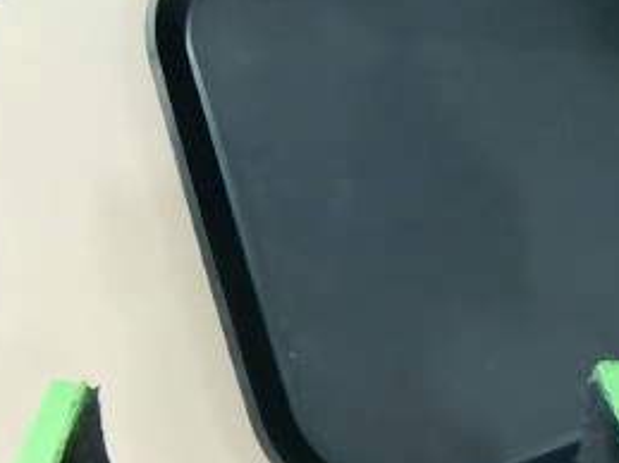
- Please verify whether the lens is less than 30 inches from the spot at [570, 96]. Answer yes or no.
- Yes.
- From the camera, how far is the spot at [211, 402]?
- From where the picture was taken, the spot at [211, 402] is about 12.9 inches away.
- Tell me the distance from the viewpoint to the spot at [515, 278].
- The spot at [515, 278] lies at roughly 12.5 inches from the camera.
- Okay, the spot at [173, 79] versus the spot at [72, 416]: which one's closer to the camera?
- Out of the spot at [173, 79] and the spot at [72, 416], closest to the camera is the spot at [72, 416].
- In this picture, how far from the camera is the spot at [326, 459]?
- The camera is separated from the spot at [326, 459] by 12.4 inches.
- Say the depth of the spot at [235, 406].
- The distance between the lens and the spot at [235, 406] is 12.9 inches.
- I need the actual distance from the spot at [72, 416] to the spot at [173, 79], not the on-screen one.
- As the crow flies, the spot at [72, 416] to the spot at [173, 79] is 9.1 inches.
